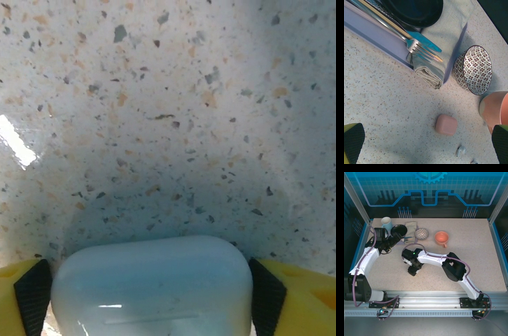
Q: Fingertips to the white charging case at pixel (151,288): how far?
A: 2 cm
